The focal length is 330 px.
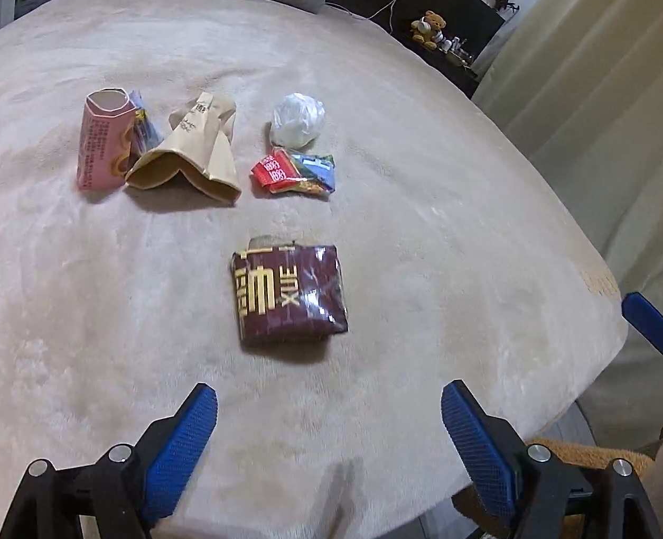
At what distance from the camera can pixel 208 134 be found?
7.24 inches

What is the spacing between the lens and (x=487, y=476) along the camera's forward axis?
6.7 cm

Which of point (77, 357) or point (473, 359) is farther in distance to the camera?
point (473, 359)

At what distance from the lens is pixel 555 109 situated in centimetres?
126.3

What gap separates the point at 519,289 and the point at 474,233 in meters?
0.08

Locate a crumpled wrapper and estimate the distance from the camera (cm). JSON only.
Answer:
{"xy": [292, 174], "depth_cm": 22.8}

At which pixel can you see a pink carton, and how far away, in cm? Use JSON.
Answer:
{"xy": [102, 138], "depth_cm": 14.0}

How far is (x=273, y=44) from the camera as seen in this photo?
1.536 ft

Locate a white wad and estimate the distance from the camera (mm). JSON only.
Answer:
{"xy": [298, 120], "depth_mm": 249}

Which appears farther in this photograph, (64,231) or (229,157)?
(229,157)

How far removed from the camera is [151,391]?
128 millimetres

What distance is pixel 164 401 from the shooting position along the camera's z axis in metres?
0.13

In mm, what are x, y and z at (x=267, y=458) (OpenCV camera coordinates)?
(-32, 93, 140)

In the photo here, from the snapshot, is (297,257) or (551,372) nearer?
(297,257)

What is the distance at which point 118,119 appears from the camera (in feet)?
0.45

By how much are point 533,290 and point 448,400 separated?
0.996 feet

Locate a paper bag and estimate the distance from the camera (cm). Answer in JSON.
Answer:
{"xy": [192, 153], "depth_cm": 16.4}

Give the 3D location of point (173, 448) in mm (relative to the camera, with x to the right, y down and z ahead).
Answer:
(-44, 48, 72)

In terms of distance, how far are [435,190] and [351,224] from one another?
0.16 meters

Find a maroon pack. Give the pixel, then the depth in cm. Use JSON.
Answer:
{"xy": [289, 296], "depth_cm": 16.0}

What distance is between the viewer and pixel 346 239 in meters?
0.23

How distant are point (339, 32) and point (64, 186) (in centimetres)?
97.5
